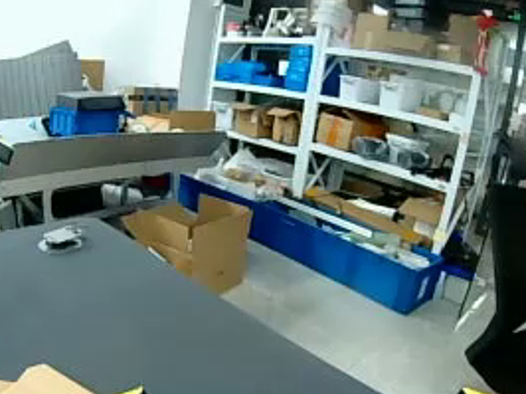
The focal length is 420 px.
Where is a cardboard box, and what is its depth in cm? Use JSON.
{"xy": [345, 125], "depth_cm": 271.4}
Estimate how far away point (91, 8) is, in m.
2.660
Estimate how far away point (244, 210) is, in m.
2.157
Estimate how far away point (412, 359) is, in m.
1.893
